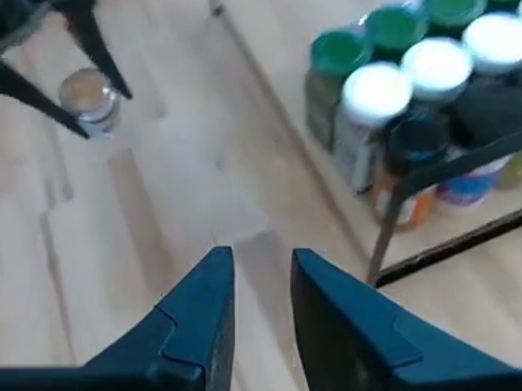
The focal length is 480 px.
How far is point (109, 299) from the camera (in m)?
0.454
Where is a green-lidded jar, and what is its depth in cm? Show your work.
Pixel: (396, 26)
Edge pixels: (366, 34), (424, 34)
Size in the image = 424 - 366 = 58 px
Physical size: about 4.1 cm
Depth = focal length * physical size / size in the image = 480 * 4.1 / 58 = 33.9 cm
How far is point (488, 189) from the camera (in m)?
0.388
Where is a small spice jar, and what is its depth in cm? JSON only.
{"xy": [415, 140], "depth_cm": 30.8}
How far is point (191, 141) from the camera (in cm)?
52.7
